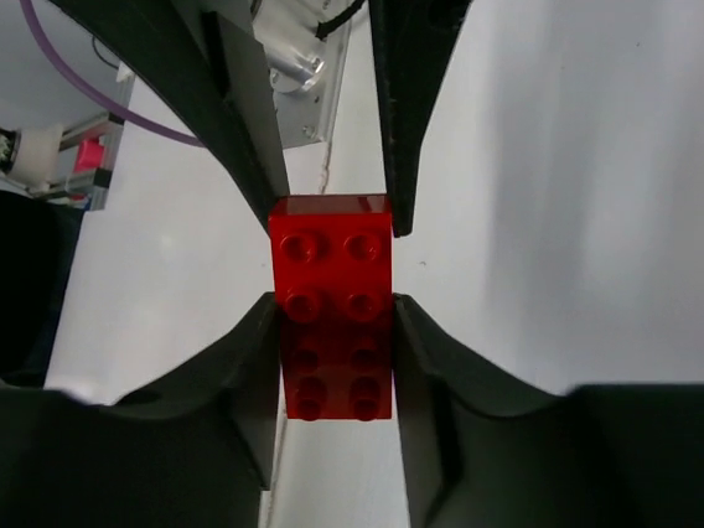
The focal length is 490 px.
Prompt: Could you tell me how long the red lego @ (330, 239) is in the real world?
Response: Probably 64 millimetres.

Prompt: How much is the width of the red lego @ (330, 239)?
Response: Around 29 millimetres, I'd say.

